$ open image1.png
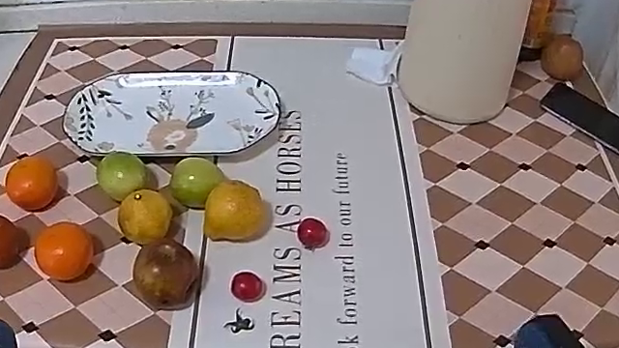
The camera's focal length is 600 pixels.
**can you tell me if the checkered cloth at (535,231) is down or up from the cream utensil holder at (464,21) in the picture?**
down

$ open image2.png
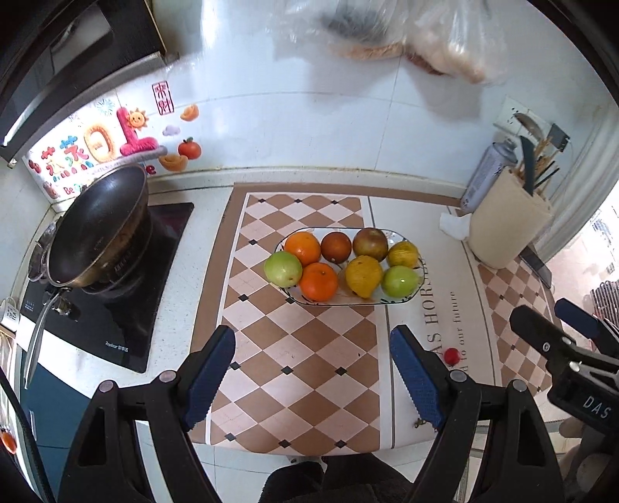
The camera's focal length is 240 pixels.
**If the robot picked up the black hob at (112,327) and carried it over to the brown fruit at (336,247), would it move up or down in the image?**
up

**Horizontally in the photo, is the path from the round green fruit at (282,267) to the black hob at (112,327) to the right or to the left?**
left

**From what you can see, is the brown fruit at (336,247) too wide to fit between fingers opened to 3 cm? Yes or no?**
yes

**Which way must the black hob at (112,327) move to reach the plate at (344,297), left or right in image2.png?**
right

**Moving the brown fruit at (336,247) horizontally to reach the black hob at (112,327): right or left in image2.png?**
left

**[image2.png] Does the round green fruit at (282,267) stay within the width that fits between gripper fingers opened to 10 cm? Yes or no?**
yes

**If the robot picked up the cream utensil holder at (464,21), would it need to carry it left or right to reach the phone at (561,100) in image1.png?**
right

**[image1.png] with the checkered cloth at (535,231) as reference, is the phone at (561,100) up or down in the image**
up

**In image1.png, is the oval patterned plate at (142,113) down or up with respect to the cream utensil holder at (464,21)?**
down

